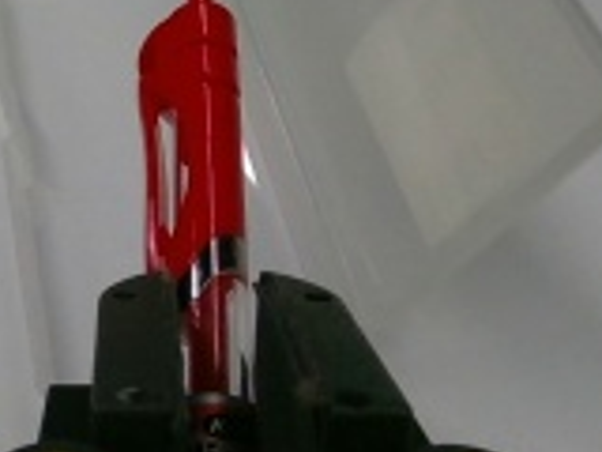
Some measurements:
Seen from the camera, the open case at (88, 54) lies at a depth of 9.8 inches.
Seen from the camera, the red pen at (201, 182) lies at a depth of 4.0 inches.
Seen from the camera, the spot at (174, 438) lies at a depth of 2.8 inches.
Seen from the camera, the spot at (190, 306) lies at a depth of 3.8 inches.
Seen from the camera, the spot at (536, 242) lies at a depth of 8.9 inches.
Seen from the camera, the spot at (532, 224) lies at a depth of 9.0 inches.
Relative to the camera, the spot at (163, 50) sits at a depth of 4.8 inches.
